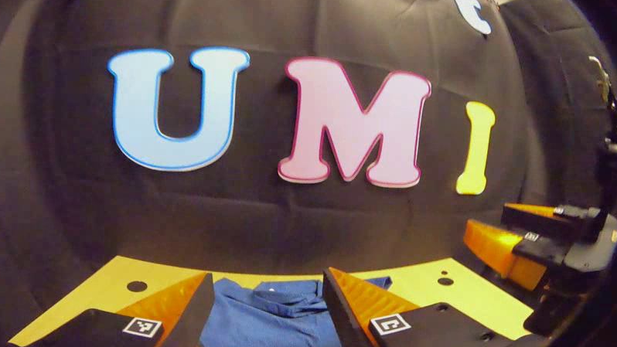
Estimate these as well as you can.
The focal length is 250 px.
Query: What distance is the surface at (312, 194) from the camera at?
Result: Close to 55.1 cm.
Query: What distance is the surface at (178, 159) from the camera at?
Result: Close to 46.1 cm.
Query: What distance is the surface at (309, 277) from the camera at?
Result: Close to 62.2 cm.
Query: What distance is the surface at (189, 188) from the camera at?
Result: Close to 49.9 cm.
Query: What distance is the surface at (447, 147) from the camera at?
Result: Close to 57.1 cm.
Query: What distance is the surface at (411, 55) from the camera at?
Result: Close to 50.1 cm.
